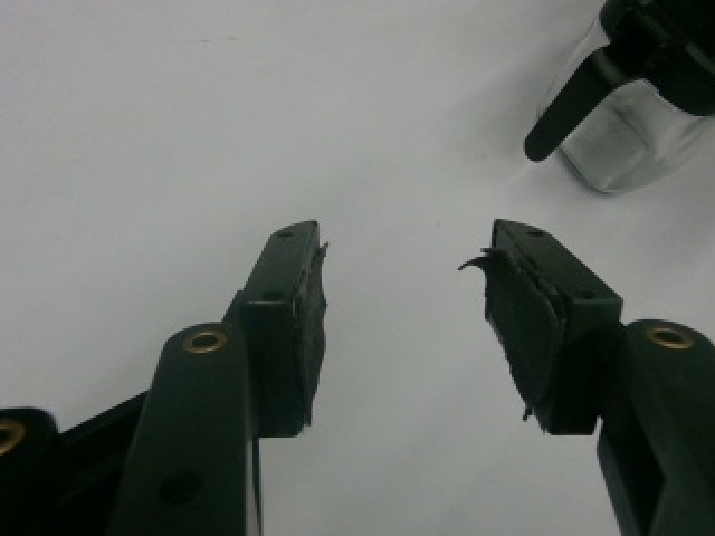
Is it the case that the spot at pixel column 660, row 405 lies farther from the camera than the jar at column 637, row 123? No.
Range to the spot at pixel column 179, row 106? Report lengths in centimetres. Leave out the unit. 25
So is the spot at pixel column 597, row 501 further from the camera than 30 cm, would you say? No.
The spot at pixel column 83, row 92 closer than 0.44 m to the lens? Yes.
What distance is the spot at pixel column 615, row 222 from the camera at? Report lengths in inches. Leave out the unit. 10
